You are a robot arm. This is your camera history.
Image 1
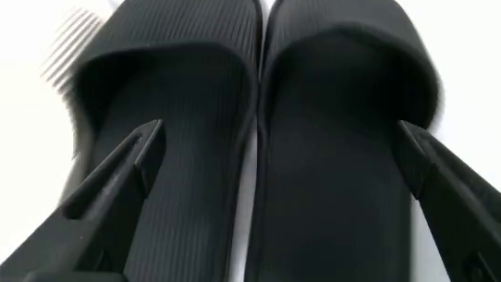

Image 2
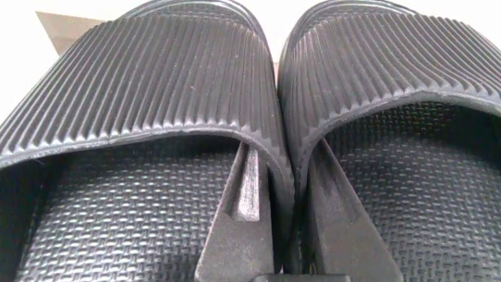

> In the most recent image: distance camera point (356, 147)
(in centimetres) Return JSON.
{"value_cm": 12.8}
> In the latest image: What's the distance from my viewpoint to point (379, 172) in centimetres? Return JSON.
{"value_cm": 12.2}
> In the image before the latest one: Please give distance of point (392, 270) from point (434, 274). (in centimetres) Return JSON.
{"value_cm": 3.0}
